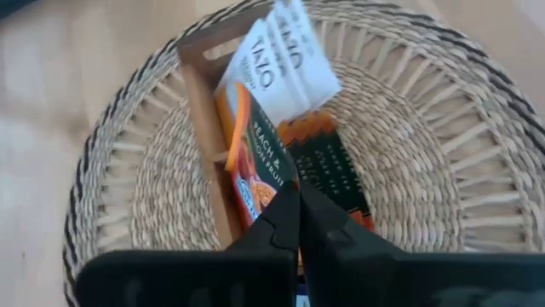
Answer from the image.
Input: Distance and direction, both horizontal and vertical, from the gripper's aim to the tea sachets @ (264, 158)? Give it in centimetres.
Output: left by 1.5 cm and up by 0.8 cm
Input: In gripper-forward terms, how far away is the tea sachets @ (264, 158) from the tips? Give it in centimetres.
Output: 2.6 cm
